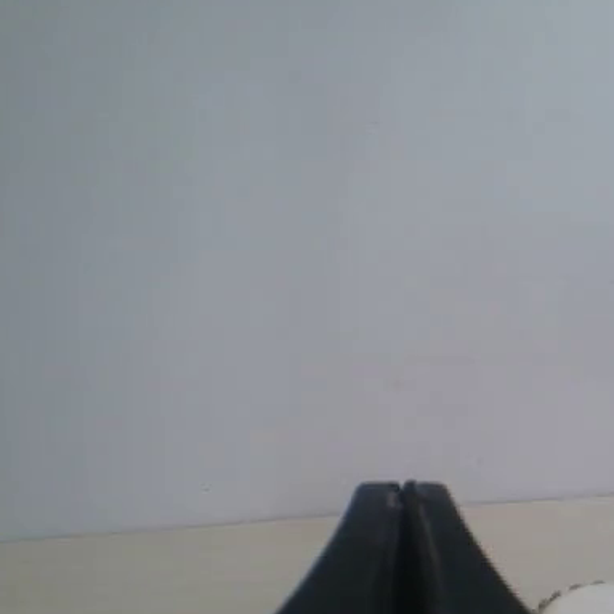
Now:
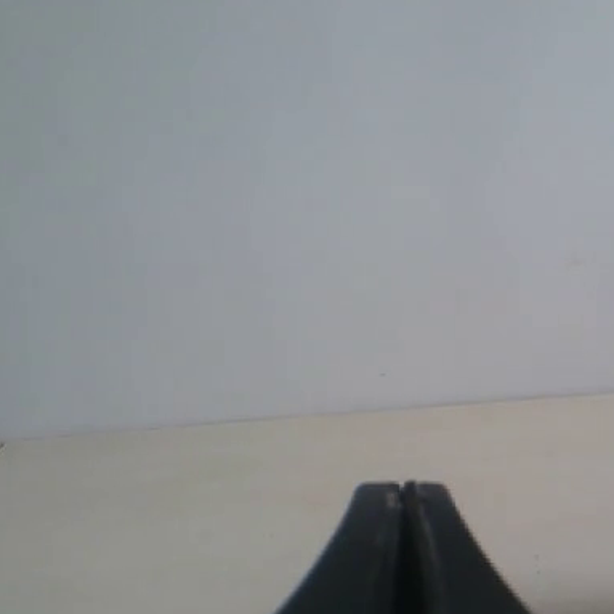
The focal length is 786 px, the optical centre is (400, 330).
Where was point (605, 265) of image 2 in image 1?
[426, 392]
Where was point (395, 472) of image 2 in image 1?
[213, 597]
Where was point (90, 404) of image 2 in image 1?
out of view
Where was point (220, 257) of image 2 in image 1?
[43, 371]
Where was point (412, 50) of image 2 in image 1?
[253, 189]
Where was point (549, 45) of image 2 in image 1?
[379, 195]
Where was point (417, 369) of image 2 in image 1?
[244, 487]
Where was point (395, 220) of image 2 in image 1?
[229, 342]
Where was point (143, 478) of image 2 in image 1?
out of view
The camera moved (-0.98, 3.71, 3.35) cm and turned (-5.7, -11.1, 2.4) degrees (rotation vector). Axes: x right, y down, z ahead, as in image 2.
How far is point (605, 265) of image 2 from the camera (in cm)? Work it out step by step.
In image 1: (426, 392)
Lens distortion: small
Corrected for the turn = (426, 392) rotated by (5.7, 11.1, -2.4) degrees = (582, 310)
Parallax in y = 310 − 265 = 45 px
Pixels from centre = 310 − 330 = -20 px
Depth = (focal length × move down − pixels from centre × move ahead) / parallax = (786 × 3.71 − (-20) × 3.35) / 45 = (2916.06 − (-67)) / 45 = 2983.06 / 45 = 66.3 cm
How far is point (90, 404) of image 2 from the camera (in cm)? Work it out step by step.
In image 1: out of view, so can't triangulate
Depth ≈ 70.3 cm
